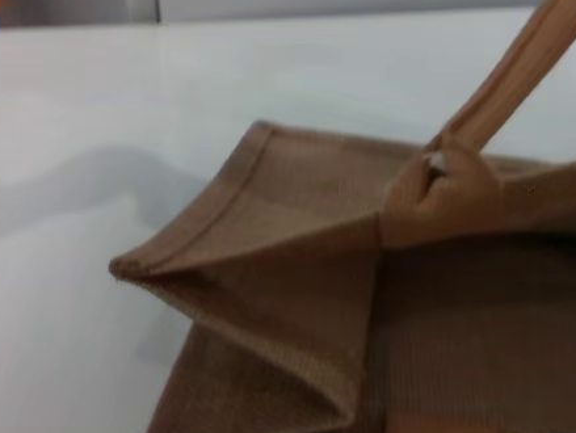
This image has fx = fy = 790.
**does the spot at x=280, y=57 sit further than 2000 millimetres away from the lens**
No

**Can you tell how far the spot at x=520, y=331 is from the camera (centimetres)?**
32.7 centimetres

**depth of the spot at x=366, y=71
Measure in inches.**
24.8 inches

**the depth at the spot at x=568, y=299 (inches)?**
13.7 inches

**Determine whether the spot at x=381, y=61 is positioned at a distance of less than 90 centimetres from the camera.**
Yes

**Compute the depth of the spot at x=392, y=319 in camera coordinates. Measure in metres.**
0.330 metres

